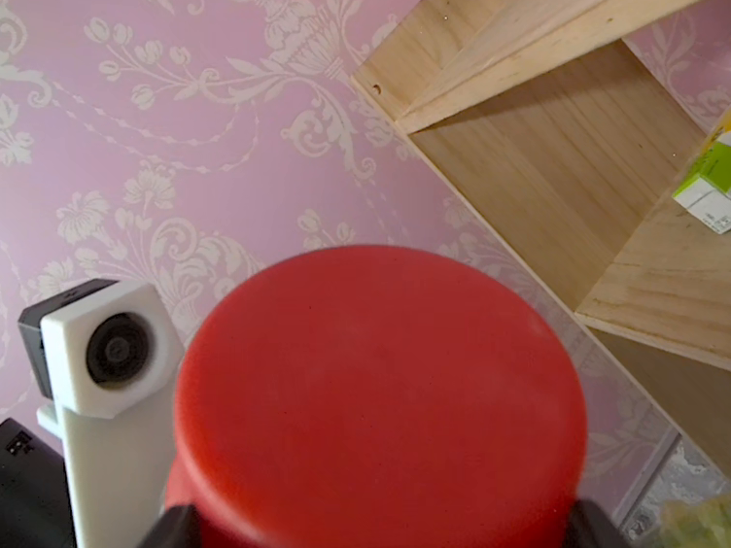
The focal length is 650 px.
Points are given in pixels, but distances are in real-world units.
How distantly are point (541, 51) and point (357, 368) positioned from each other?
219mm

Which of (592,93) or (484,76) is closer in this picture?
(484,76)

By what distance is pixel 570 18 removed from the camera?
24.5 centimetres

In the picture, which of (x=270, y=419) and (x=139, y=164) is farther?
(x=139, y=164)

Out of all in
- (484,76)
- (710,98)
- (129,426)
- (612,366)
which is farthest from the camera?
(612,366)

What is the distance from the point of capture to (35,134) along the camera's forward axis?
62.7 centimetres

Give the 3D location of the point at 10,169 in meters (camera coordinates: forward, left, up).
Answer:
(0.625, 0.342, 0.096)

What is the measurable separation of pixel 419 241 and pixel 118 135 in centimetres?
33.1

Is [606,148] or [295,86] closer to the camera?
[606,148]

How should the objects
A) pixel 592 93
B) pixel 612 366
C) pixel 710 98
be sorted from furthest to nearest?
1. pixel 612 366
2. pixel 710 98
3. pixel 592 93

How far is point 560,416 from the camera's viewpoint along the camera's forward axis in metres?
0.095

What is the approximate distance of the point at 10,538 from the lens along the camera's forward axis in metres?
0.256

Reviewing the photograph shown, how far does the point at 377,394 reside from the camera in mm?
97

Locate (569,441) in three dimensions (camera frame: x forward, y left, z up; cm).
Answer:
(9.3, -2.8, -2.0)

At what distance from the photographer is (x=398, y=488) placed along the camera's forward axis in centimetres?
8.8

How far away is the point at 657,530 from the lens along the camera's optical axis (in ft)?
0.914

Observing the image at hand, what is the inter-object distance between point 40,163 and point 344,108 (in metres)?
0.308

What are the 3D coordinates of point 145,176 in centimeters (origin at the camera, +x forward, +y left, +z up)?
(65.3, 22.1, 9.5)

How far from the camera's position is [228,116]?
667 millimetres

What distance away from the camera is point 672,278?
1.608 feet

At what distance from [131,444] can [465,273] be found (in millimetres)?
145

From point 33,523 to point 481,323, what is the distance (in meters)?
0.224

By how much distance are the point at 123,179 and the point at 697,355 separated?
1.714ft
